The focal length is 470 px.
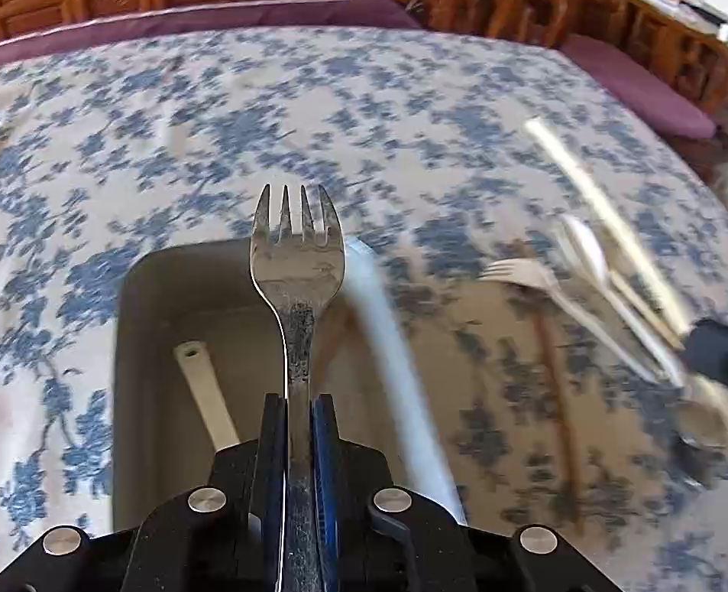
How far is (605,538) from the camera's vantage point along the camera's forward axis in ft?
0.67

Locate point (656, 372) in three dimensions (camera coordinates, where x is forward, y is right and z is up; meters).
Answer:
(0.277, 0.205, -0.052)

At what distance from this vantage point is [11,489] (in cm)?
17.0

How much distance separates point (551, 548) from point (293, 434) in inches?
2.42

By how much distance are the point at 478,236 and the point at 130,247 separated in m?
0.24

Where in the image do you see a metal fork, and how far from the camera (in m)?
(299, 269), 0.153 m

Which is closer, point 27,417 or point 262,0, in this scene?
point 27,417

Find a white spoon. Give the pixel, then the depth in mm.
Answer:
[209,391], 204 mm

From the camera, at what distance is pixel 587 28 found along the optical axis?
128.0 centimetres

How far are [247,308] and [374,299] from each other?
3.05 inches

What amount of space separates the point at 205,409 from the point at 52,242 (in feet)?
0.62

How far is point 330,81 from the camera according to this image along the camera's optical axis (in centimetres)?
47.7

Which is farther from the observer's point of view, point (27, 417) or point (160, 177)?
point (160, 177)

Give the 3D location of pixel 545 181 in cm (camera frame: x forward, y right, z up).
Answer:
(40.4, 17.1, 10.4)

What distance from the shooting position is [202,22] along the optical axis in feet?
2.93

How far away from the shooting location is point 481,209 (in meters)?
0.36

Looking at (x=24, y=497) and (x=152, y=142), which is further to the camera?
(x=152, y=142)

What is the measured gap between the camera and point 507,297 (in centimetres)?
30.1

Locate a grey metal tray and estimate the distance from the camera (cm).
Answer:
[148, 323], 22.0 cm

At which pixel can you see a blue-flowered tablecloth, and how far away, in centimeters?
(11,200), 29.4 centimeters

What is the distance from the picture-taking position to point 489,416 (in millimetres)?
243
